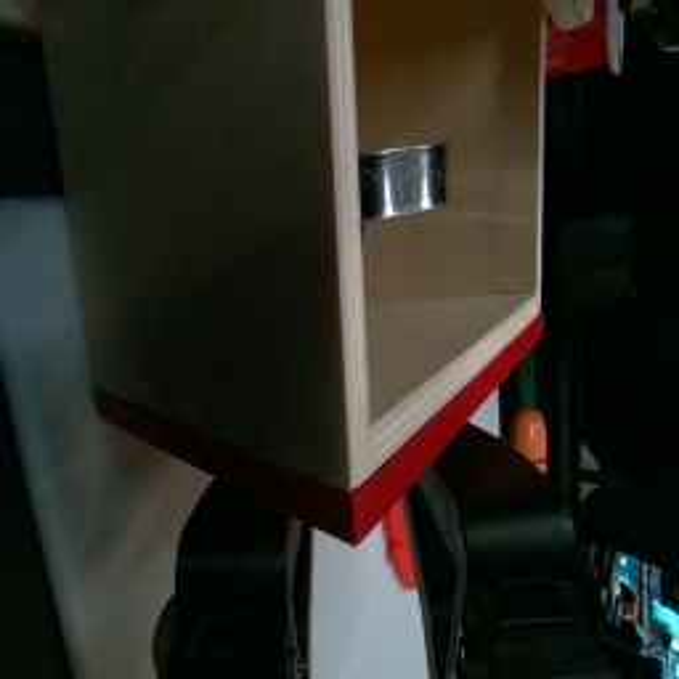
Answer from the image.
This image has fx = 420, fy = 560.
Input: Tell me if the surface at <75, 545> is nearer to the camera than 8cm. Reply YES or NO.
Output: NO.
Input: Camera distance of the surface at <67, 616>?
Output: 11.5cm.
